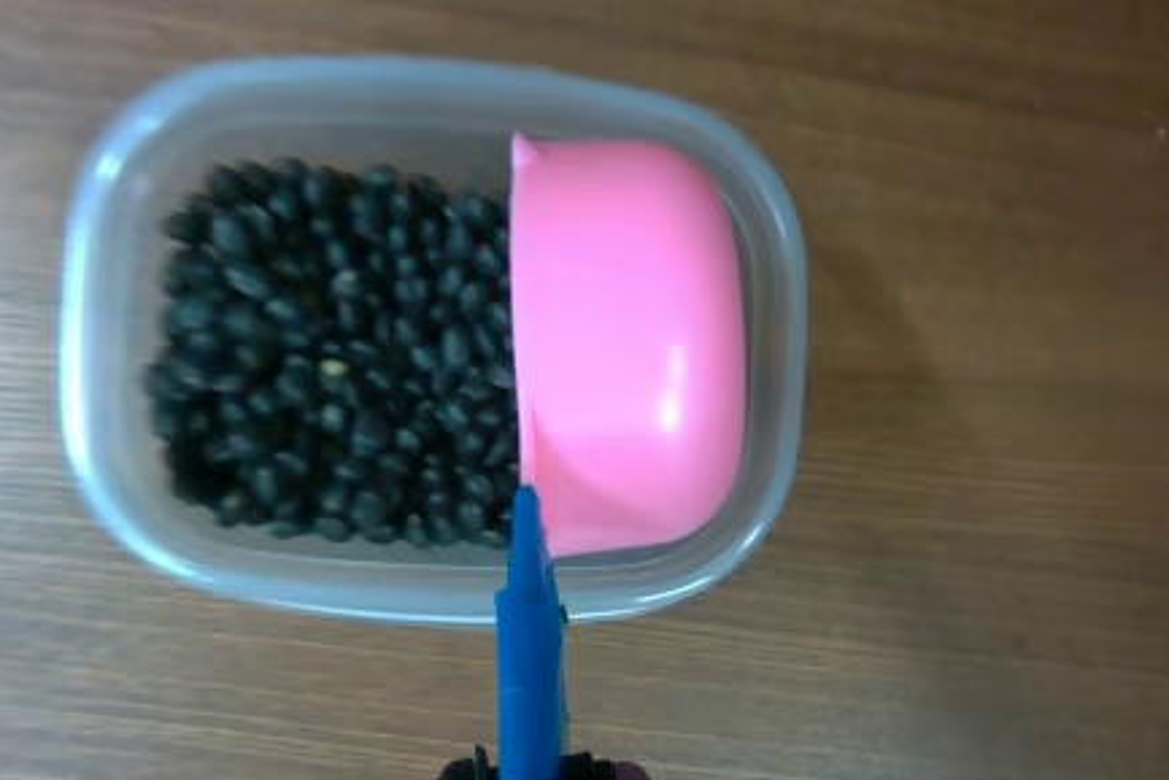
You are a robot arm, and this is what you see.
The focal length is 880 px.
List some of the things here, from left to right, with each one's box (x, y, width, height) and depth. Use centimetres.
1. clear plastic container: [59, 57, 748, 569], 19.7 cm
2. black bean: [162, 211, 46, 35], 19.6 cm
3. black bean: [208, 165, 40, 40], 19.6 cm
4. black bean: [211, 213, 40, 46], 19.9 cm
5. black bean: [224, 264, 49, 36], 20.2 cm
6. black bean: [275, 359, 44, 49], 21.1 cm
7. black bean: [351, 413, 40, 43], 21.6 cm
8. black bean: [351, 489, 40, 37], 21.2 cm

